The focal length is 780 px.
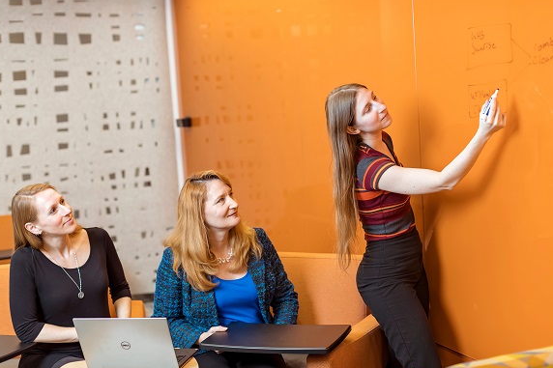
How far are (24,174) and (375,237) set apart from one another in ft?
10.0

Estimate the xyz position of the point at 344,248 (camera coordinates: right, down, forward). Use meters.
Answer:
(0.28, 0.27, 3.22)

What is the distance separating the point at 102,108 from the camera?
552 cm

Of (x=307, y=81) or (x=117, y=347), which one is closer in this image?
(x=117, y=347)

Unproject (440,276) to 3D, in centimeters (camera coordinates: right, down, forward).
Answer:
(71, 40, 335)

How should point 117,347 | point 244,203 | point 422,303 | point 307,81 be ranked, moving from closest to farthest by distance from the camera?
point 117,347 < point 422,303 < point 307,81 < point 244,203

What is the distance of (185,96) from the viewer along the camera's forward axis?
5.66 metres

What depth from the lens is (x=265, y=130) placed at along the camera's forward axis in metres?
4.64

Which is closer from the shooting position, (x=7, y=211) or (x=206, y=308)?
(x=206, y=308)

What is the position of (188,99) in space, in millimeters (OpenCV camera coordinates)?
(-639, -608, 5625)

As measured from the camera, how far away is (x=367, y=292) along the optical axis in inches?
123

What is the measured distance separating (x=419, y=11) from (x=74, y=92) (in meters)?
2.96

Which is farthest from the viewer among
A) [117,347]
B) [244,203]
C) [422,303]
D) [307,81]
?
[244,203]

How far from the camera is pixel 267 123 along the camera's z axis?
15.1 feet

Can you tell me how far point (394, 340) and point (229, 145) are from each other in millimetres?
2404

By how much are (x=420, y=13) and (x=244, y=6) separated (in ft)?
5.72

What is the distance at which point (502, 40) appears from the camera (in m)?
2.80

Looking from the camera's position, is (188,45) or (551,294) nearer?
(551,294)

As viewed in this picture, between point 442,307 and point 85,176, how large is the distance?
119 inches

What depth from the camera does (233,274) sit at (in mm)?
3334

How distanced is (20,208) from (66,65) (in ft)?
7.28

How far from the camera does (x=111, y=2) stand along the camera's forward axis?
5.48 metres

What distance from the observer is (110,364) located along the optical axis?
8.88ft
